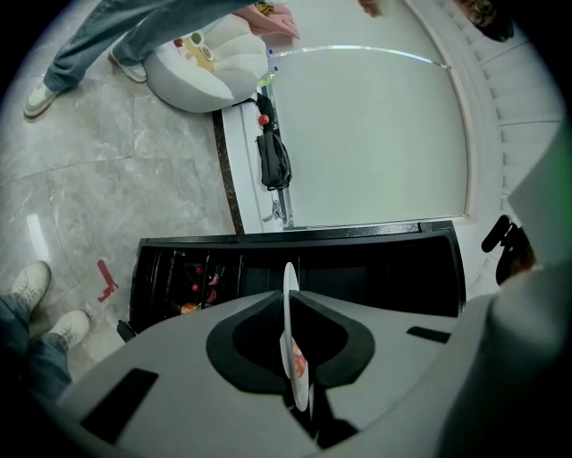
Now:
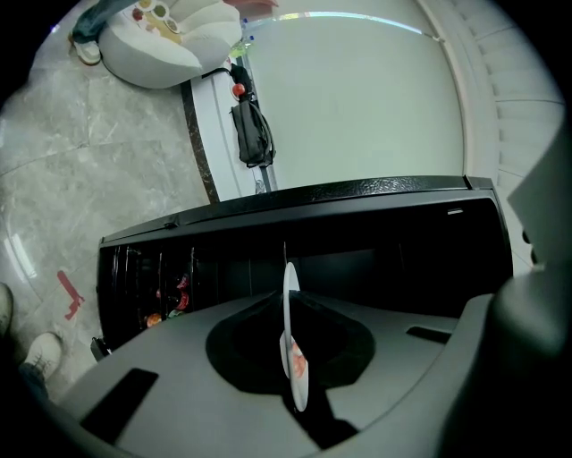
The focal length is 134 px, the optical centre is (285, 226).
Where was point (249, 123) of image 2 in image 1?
[272, 153]
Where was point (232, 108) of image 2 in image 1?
[258, 137]
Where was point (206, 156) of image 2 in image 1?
[231, 175]
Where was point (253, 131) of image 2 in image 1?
[274, 159]
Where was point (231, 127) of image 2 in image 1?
[256, 154]
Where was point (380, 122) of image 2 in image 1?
[386, 152]
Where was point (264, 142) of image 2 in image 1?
[284, 169]
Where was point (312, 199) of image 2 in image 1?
[312, 237]
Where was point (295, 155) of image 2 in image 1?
[309, 180]
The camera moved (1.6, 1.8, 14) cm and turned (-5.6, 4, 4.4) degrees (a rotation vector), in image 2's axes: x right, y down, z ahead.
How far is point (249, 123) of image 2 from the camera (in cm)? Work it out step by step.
In image 1: (272, 153)
Lens distortion: too large to triangulate
Depth ≈ 66.5 cm
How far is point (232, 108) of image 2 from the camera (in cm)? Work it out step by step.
In image 1: (258, 137)
Lens distortion: too large to triangulate
Depth ≈ 63.9 cm
